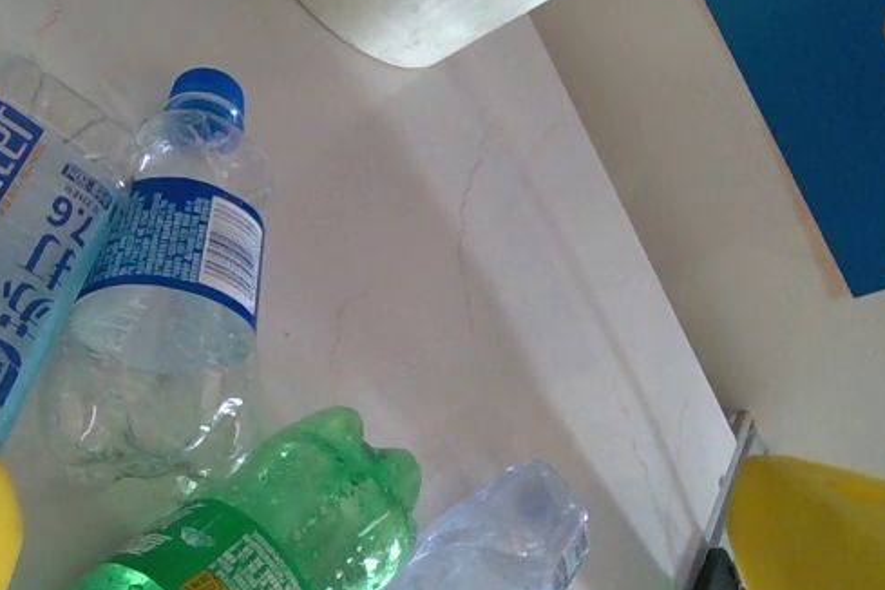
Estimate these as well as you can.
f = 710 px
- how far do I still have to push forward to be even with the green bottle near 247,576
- ~55 mm
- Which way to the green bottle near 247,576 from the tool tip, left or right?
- left
